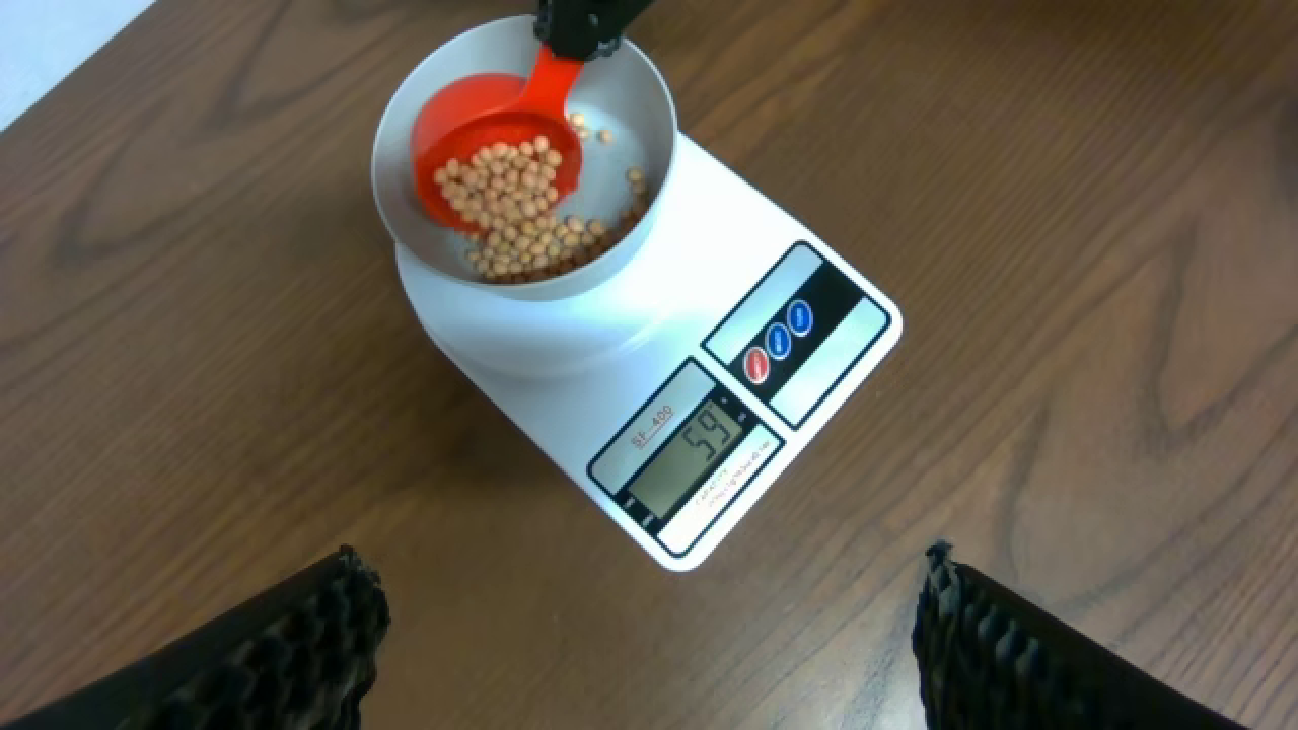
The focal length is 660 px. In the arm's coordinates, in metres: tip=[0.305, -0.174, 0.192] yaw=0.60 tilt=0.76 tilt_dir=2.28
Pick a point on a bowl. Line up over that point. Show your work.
Bowl: at (619, 98)
Going straight down, the gripper lands at: (699, 576)
Gap right in the image ≈ -0.029 m
Gap up in the image ≈ 0.195 m
Image right, in the arm's axes = (cos(yaw), sin(yaw)) = (cos(0.60), sin(0.60)) = (0.825, 0.565)
Image up, in the arm's axes = (-sin(yaw), cos(yaw)) = (-0.565, 0.825)
Move = gap right × image right + gap up × image up = -0.029 × (0.825, 0.565) + 0.195 × (-0.565, 0.825) = (-0.134, 0.144) m
Target = tip + move = (0.305, -0.174) + (-0.134, 0.144) = (0.171, -0.030) m
Length of the move = √((-0.134)² + 0.144²) = 0.197 m
Lined up before moving (within 0.02 m)? 0.197 ≥ 0.02, so no
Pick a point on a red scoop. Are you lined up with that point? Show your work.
Red scoop: at (489, 110)
Going straight down, the gripper lands at: (699, 576)
Gap right in the image ≈ -0.070 m
Gap up in the image ≈ 0.162 m
Image right, in the arm's axes = (cos(yaw), sin(yaw)) = (cos(0.60), sin(0.60)) = (0.825, 0.565)
Image up, in the arm's axes = (-sin(yaw), cos(yaw)) = (-0.565, 0.825)
Move = gap right × image right + gap up × image up = -0.070 × (0.825, 0.565) + 0.162 × (-0.565, 0.825) = (-0.149, 0.094) m
Target = tip + move = (0.305, -0.174) + (-0.149, 0.094) = (0.156, -0.080) m
Length of the move = √((-0.149)² + 0.094²) = 0.176 m
Lined up (within 0.02 m)? 0.176 ≥ 0.02, so no
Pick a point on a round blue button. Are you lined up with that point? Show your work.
Round blue button: at (800, 311)
Going straight down, the gripper lands at: (699, 576)
Gap right in the image ≈ 0.047 m
Gap up in the image ≈ 0.112 m
Image right, in the arm's axes = (cos(yaw), sin(yaw)) = (cos(0.60), sin(0.60)) = (0.825, 0.565)
Image up, in the arm's axes = (-sin(yaw), cos(yaw)) = (-0.565, 0.825)
Move = gap right × image right + gap up × image up = 0.047 × (0.825, 0.565) + 0.112 × (-0.565, 0.825) = (-0.025, 0.119) m
Target = tip + move = (0.305, -0.174) + (-0.025, 0.119) = (0.280, -0.055) m
Length of the move = √((-0.025)² + 0.119²) = 0.122 m
Lined up (within 0.02 m)? 0.122 ≥ 0.02, so no
